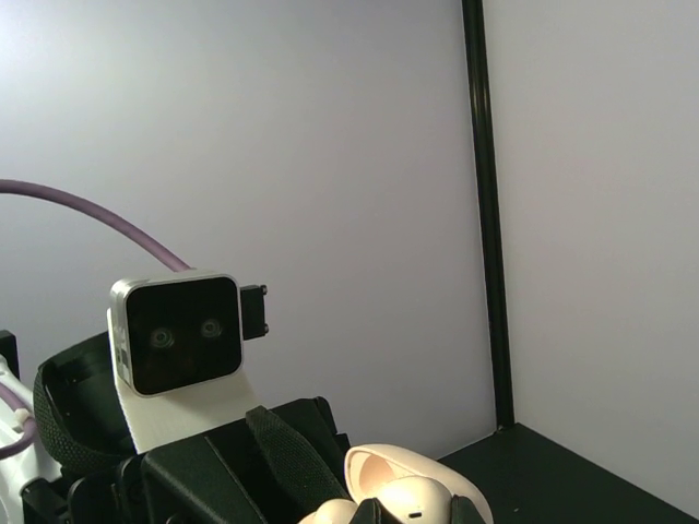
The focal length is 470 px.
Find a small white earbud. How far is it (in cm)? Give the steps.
Position in the image: (415, 497)
Edge pixels: (379, 499), (450, 499)
Size in the image = 450 - 379 = 71 px
True size ≈ 1.6 cm
Depth = focal length × true size / size in the image = 470 × 1.6 / 71 = 10.6 cm
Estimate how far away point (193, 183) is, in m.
0.699
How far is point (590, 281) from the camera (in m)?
0.779
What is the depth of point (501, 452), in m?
0.915
